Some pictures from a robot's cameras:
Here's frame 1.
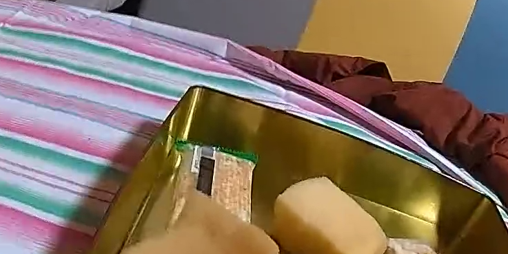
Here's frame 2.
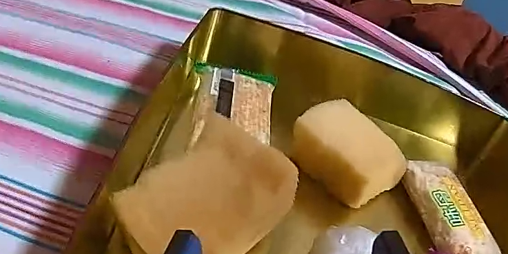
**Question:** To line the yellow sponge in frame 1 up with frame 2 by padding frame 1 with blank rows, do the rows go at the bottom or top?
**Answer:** Bottom.

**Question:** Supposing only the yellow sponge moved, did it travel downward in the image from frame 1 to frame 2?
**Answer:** No.

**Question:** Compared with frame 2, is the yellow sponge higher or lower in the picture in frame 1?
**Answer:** Lower.

